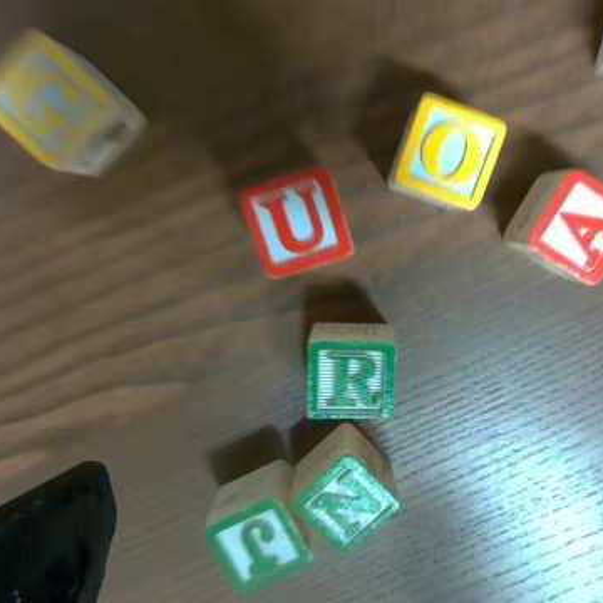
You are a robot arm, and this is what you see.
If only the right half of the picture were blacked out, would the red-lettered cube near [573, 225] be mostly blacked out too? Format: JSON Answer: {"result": "yes"}
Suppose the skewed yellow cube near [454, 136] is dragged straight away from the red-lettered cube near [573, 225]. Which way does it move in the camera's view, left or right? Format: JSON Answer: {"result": "left"}
